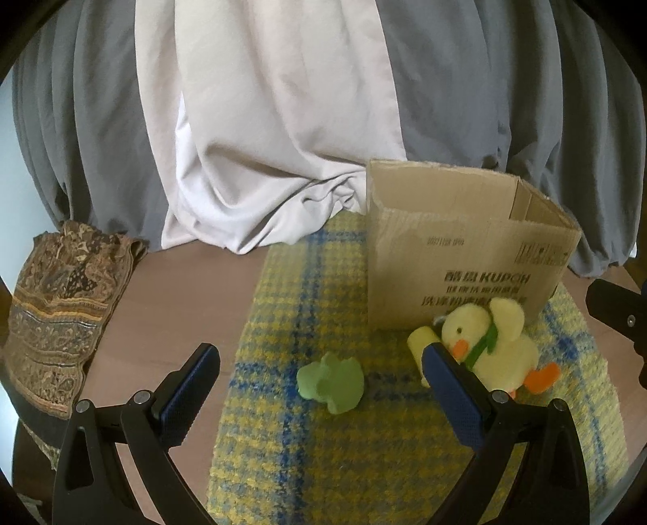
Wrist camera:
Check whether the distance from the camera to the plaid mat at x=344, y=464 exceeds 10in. No
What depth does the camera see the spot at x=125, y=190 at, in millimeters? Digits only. 454
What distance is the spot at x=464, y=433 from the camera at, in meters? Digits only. 0.06
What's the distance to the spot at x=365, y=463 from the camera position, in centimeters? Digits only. 17
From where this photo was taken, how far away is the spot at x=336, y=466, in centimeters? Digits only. 17
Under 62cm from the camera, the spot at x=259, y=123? Yes
